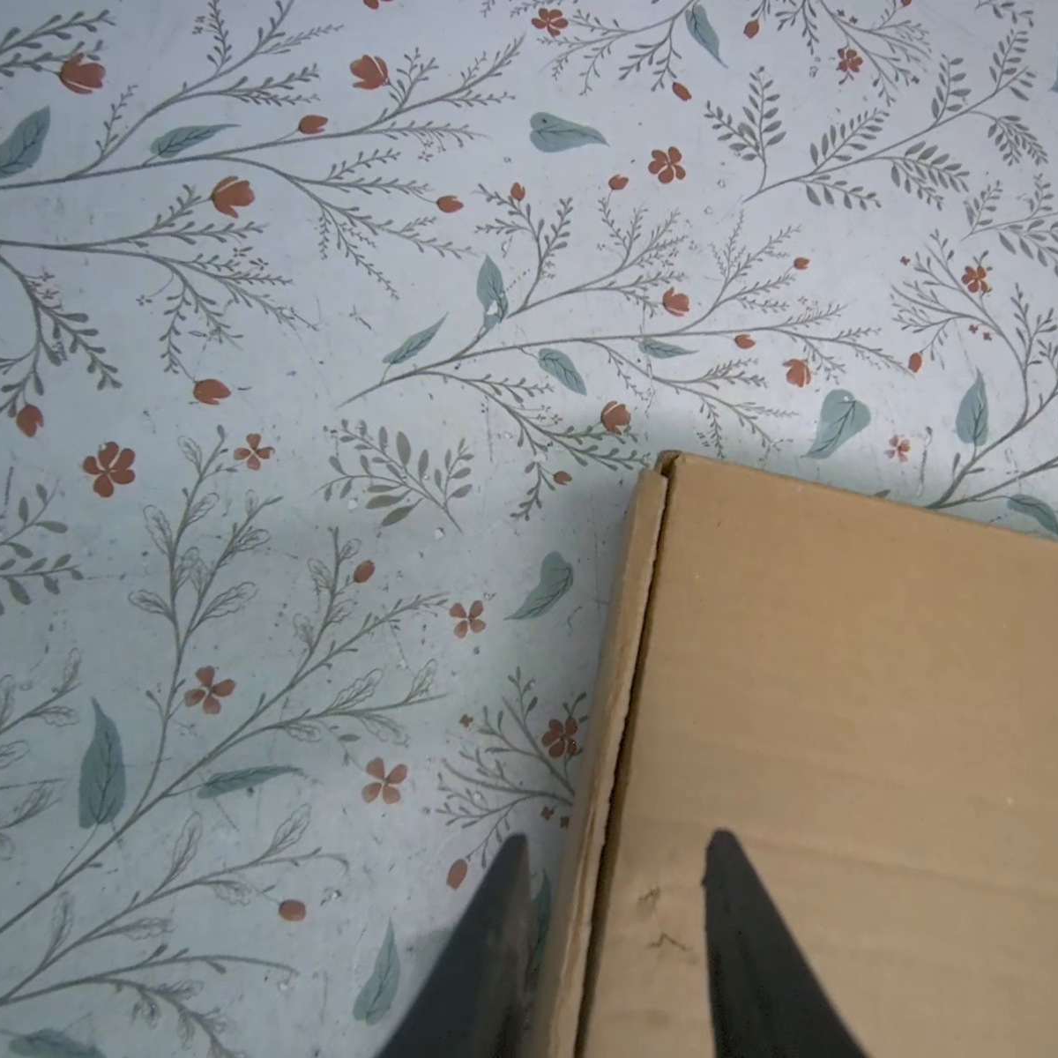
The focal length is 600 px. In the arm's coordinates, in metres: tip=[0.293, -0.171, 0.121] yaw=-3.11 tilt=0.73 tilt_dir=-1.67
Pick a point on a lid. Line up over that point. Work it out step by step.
Lid: pixel (1053, 778)
Where the gripper would land: (584, 809)
Offset right in the image: about 0.131 m
Offset up in the image: about 0.003 m
Image right, in the arm's axes = (cos(yaw), sin(yaw)) = (cos(-3.11), sin(-3.11)) = (-1.000, -0.032)
Image up, in the arm's axes = (-sin(yaw), cos(yaw)) = (0.032, -1.000)
Move = offset right * image right + offset up * image up = 0.131 * (-1.000, -0.032) + 0.003 * (0.032, -1.000) = (-0.131, -0.007) m
Goal = tip + move = (0.293, -0.171) + (-0.131, -0.007) = (0.162, -0.178) m
Distance to move = sqrt((-0.131)^2 + (-0.007)^2) = 0.131 m
Lined up already (within 0.02 m)? 0.131 >= 0.02, so no
